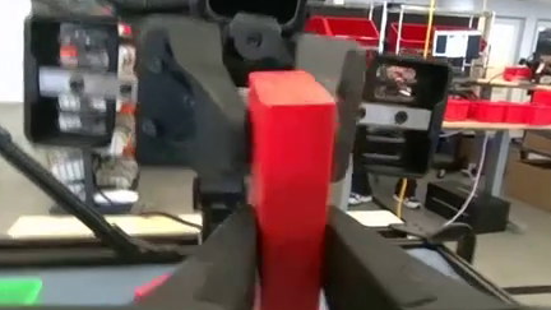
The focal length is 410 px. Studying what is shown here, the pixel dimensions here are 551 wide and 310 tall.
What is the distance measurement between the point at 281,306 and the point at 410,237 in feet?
2.202

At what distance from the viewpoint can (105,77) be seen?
0.173 meters

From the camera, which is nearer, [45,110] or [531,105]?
[45,110]

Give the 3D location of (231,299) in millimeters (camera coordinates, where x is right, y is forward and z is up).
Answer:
(-7, 60, -21)

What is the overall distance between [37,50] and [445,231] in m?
0.688

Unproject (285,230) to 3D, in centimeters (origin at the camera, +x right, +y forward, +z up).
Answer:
(0.2, 9.0, -1.6)

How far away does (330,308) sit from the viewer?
0.300 feet

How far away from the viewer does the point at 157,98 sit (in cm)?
15.5

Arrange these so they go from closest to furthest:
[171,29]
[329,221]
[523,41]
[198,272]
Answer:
[198,272] → [329,221] → [171,29] → [523,41]

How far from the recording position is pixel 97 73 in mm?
172

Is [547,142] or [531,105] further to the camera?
[547,142]

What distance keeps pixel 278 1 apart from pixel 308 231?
0.430 feet

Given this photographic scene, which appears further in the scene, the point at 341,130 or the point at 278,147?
the point at 341,130

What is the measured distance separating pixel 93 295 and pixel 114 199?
2.275 metres

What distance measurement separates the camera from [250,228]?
0.088 m

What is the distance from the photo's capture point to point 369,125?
0.197m

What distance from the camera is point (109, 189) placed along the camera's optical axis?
2.758 metres

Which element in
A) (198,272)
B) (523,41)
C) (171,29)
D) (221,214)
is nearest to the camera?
(198,272)

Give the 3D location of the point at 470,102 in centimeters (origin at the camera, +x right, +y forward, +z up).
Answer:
(121.8, 268.0, 33.0)

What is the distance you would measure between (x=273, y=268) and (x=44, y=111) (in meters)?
0.136

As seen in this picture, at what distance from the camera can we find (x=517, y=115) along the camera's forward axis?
2.756 m

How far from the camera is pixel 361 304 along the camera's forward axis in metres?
0.074
